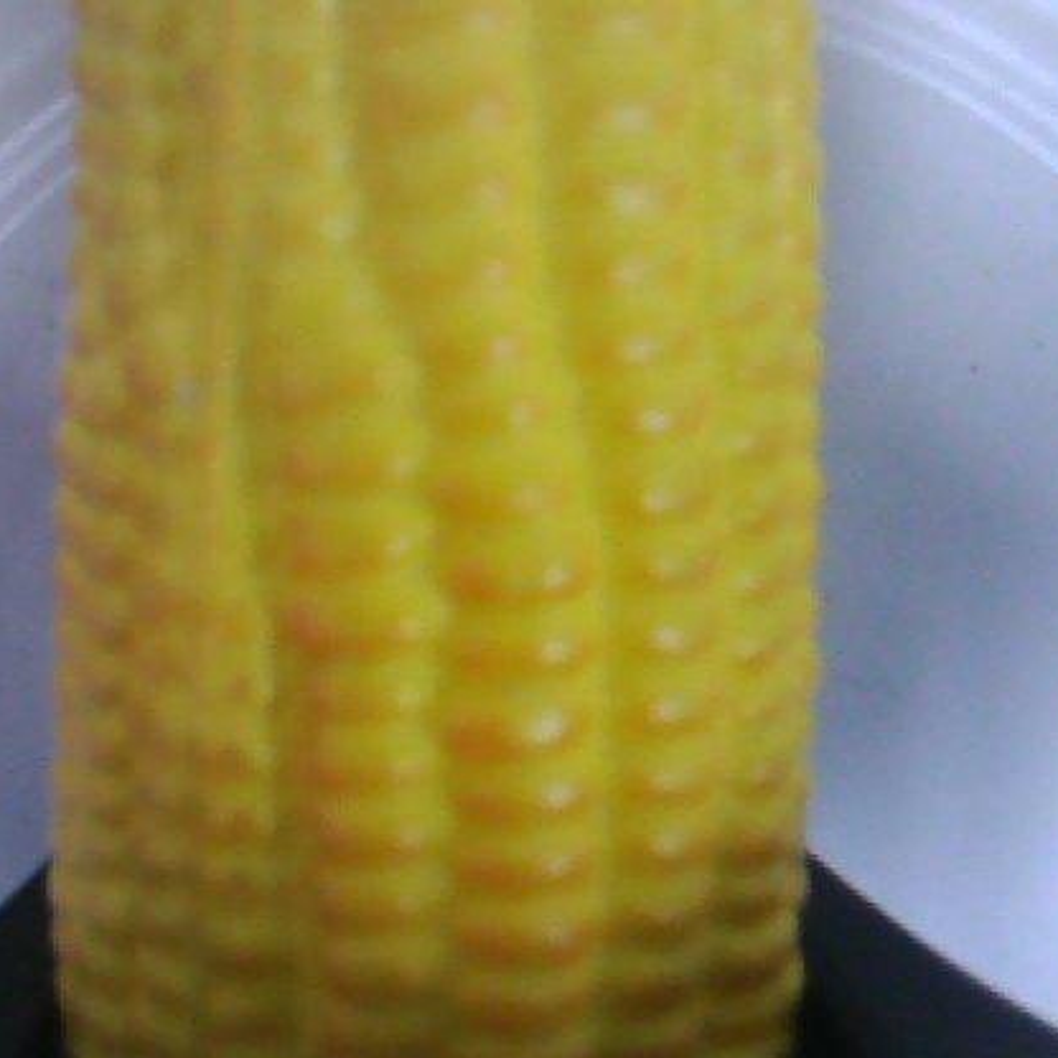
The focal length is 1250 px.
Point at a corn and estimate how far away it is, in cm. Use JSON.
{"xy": [443, 476], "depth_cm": 6.9}
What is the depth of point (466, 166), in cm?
6.7
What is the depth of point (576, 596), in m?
0.070
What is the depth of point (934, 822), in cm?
11.9
